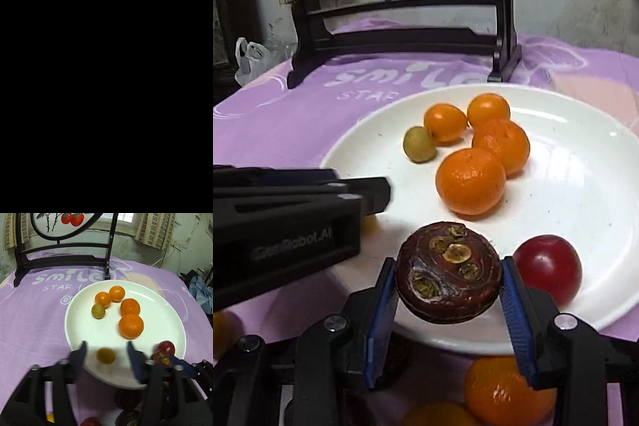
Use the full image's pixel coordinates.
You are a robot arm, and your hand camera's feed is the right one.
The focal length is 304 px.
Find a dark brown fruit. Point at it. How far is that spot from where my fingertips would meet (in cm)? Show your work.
Where the fingertips would meet: at (453, 273), depth ≈ 12.9 cm
Dark brown fruit: at (447, 272), depth ≈ 10.6 cm
Forward = object depth - fingertip depth = 10.6 - 12.9 = -2.3 cm
Right of the fingertips ≈ -0.2 cm
Down from the fingertips ≈ -0.7 cm
Distance = √(forward² + right² + down²) = √((-2.3)² + (-0.2)² + (-0.7)²) = 2.4 cm
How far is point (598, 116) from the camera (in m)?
0.24
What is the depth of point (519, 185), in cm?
22.5
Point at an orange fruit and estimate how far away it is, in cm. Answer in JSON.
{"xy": [504, 397], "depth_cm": 10.3}
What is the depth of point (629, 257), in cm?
15.9
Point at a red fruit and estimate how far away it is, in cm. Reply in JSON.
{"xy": [548, 269], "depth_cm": 13.3}
